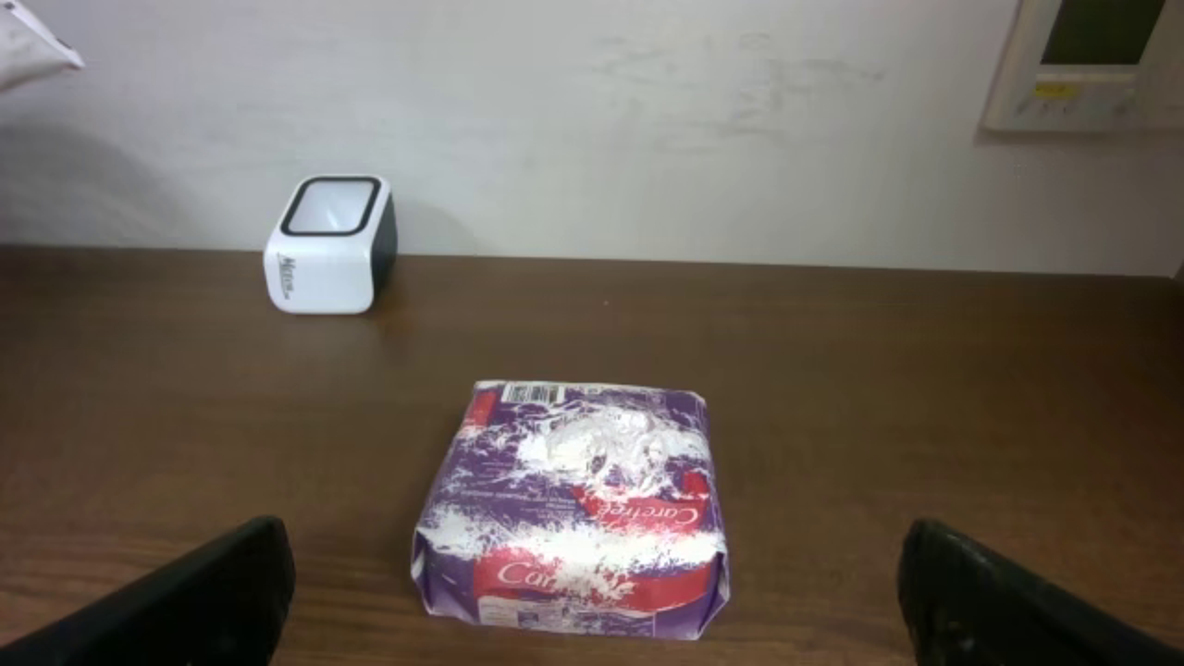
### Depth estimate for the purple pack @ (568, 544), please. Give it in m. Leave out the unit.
0.240

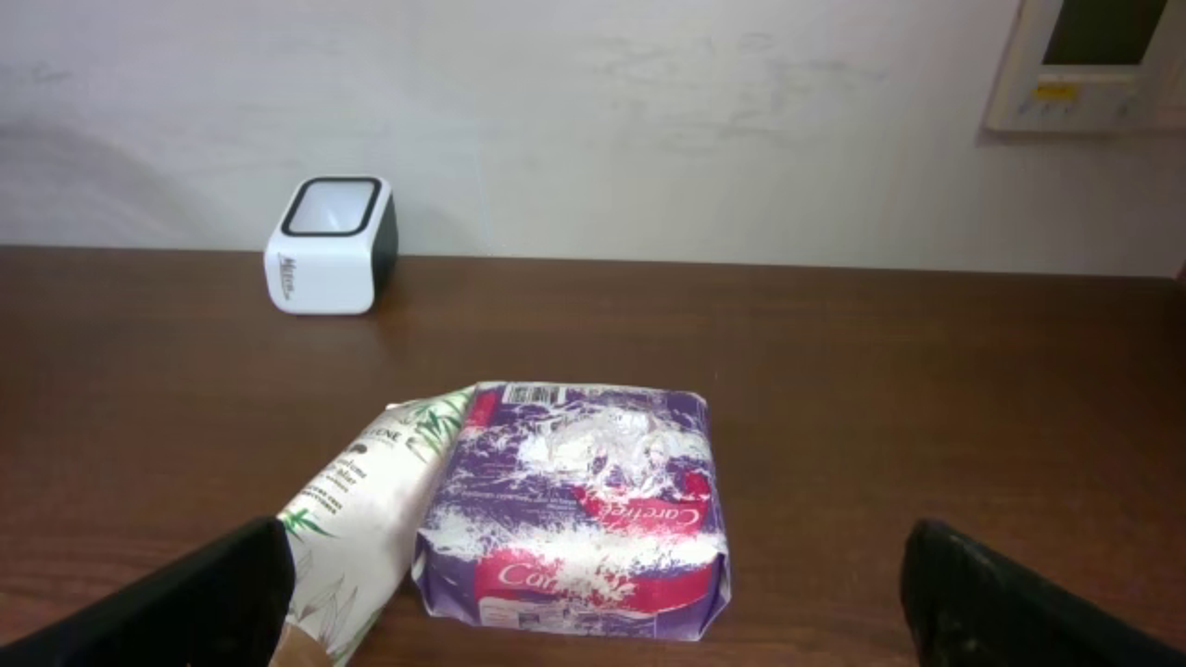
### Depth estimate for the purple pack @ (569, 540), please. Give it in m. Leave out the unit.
0.241

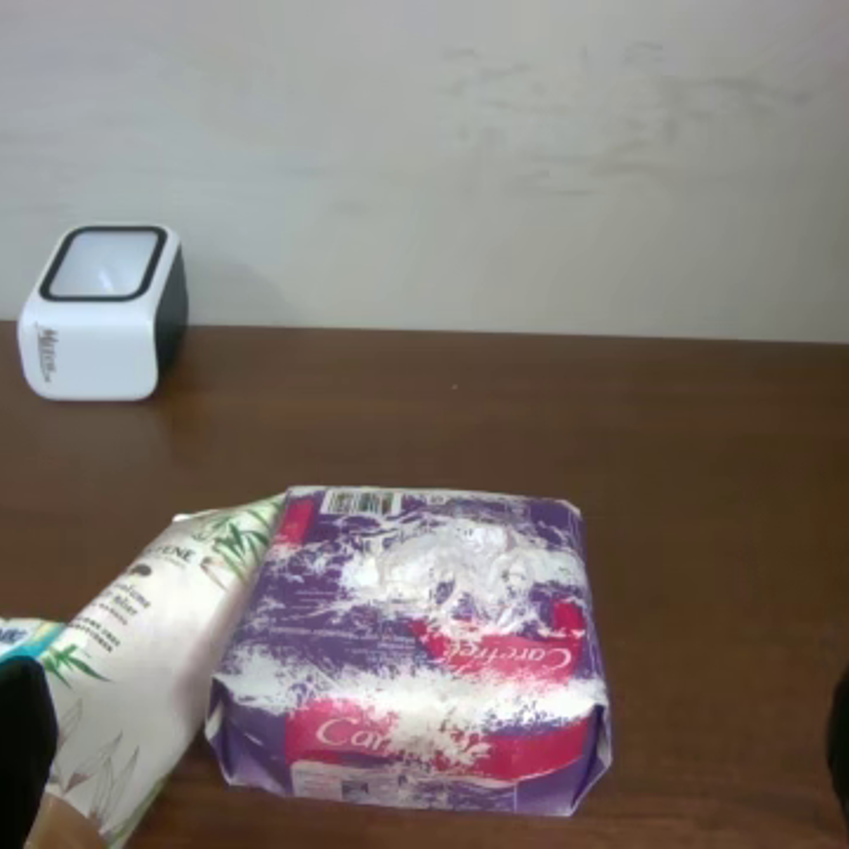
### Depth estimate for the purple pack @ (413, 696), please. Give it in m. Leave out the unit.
0.239

